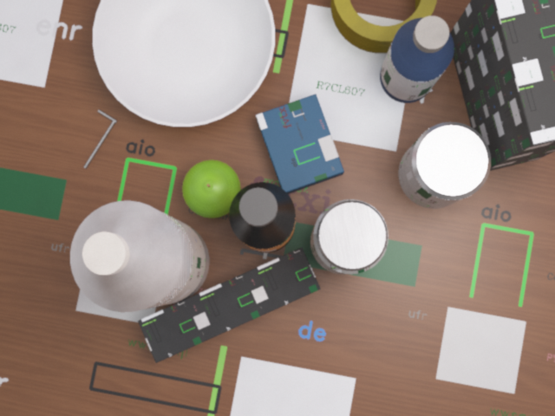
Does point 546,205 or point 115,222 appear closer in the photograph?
point 115,222

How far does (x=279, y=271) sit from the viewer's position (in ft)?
2.85

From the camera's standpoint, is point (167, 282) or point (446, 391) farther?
point (446, 391)

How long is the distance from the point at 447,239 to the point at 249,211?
1.000 ft

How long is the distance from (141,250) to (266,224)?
11.1cm

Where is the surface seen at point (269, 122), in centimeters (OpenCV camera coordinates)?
(-0.9, -8.9, 89.0)

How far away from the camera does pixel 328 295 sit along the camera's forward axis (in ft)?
2.96

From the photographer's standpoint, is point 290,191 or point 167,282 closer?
point 167,282

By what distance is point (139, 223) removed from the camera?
64.8 cm

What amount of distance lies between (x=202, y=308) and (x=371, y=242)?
0.664 feet

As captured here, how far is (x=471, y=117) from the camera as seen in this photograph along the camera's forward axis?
902 millimetres

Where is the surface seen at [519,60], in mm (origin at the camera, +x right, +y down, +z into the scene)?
(205, -125, 726)

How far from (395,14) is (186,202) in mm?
304

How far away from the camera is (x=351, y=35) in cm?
89.3

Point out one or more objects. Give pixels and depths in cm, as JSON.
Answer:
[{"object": "can", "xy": [445, 165], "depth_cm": 80.0}, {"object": "box", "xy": [229, 305], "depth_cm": 86.6}]

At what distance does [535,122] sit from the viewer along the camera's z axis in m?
0.72

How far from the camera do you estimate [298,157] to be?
886 mm

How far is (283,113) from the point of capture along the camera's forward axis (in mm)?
890
